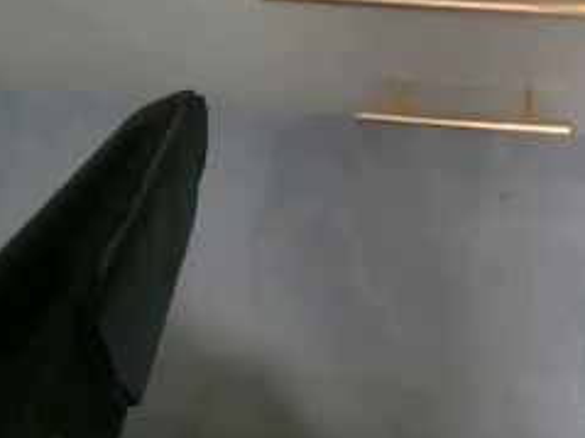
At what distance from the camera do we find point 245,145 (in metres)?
0.796

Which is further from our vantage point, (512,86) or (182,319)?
(182,319)

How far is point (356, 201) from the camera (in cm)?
75.7

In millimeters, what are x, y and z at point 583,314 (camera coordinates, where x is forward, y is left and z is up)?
(683, -255, -86)

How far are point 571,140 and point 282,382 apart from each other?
34.2 cm

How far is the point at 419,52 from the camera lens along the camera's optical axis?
0.502m

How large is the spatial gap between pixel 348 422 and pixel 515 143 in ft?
0.957

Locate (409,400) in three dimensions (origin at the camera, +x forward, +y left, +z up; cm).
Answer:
(71.7, -10.5, -15.9)

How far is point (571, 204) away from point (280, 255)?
27.5 centimetres

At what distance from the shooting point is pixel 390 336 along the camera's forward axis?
73.3 centimetres

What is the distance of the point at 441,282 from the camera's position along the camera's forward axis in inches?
28.52

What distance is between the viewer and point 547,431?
677 mm

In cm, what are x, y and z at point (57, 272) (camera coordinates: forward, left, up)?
(9.4, 2.4, -0.5)

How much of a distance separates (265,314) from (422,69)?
12.69 inches

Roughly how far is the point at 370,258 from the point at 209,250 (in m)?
0.157

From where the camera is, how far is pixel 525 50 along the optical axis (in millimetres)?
469

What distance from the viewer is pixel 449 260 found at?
0.725 m

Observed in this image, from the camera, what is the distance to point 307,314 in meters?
0.760

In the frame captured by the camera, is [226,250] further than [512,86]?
Yes

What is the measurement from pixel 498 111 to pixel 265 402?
344 mm
